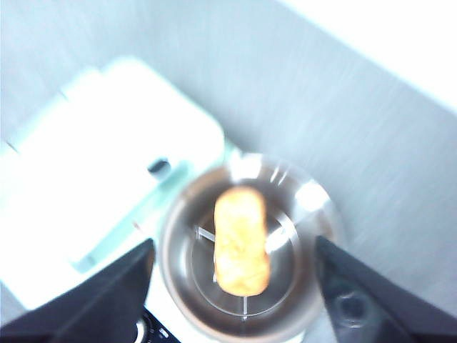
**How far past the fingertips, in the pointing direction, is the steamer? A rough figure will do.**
About 5 inches

